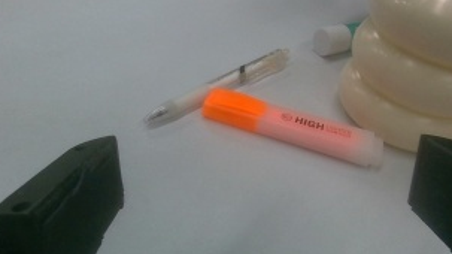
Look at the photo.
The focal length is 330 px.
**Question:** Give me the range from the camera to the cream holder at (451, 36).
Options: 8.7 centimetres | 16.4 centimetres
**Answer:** 16.4 centimetres

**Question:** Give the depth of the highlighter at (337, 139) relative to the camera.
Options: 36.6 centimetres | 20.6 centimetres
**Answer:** 20.6 centimetres

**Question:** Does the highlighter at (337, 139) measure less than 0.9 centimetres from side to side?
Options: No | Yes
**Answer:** No

